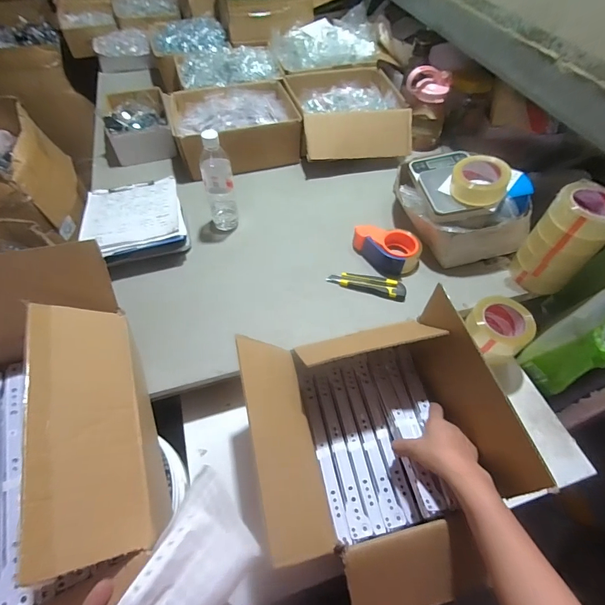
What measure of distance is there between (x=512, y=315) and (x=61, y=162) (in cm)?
118.8

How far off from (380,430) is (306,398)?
142mm

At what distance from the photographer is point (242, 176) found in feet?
3.12

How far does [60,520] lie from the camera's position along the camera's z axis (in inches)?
13.40

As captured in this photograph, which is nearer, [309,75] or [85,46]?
[309,75]

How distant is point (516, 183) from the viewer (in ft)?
2.54

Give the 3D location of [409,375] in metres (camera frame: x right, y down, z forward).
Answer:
(0.202, 0.138, 0.663)

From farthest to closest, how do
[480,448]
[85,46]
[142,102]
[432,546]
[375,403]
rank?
[85,46] → [142,102] → [375,403] → [480,448] → [432,546]

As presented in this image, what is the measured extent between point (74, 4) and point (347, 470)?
204.5cm

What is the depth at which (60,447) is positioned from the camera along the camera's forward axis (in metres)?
0.38

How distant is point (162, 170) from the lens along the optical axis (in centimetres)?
100.1

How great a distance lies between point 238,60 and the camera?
107.6 cm

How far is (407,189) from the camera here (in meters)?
0.83

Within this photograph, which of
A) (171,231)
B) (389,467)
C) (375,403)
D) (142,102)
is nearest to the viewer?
(389,467)

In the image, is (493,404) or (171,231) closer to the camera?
(493,404)

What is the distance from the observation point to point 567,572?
1116 millimetres

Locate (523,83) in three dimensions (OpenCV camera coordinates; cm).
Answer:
(48.1, -47.6, 76.9)

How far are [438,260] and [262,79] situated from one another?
0.77m

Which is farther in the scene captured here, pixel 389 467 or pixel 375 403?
pixel 375 403

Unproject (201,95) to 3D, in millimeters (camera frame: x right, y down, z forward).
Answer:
(-288, -589, 1003)

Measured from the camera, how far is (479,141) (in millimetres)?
1124

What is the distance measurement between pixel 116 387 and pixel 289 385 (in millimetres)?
250

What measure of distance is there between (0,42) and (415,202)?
171.4 cm
